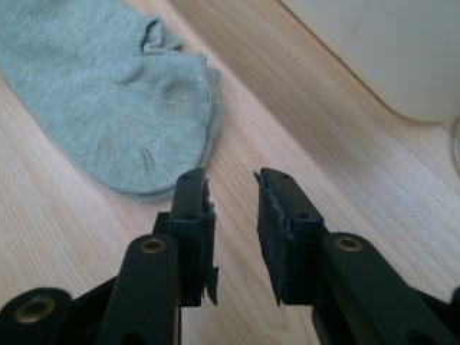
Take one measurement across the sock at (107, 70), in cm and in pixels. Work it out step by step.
Real size: about 8.6 cm
Endpoints: (47, 131), (160, 18)
Apparent size = sqrt((160 - 47)^2 + (131 - 18)^2) = 160 px
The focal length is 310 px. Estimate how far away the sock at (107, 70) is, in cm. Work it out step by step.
Distance = focal length * real size / apparent size = 310 * 8.6 / 160 = 16.7 cm
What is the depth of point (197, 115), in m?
0.156
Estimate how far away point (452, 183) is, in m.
0.142
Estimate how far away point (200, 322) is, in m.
0.146
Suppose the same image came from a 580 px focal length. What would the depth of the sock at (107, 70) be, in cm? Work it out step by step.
Distance = focal length * real size / apparent size = 580 * 8.6 / 160 = 31.2 cm
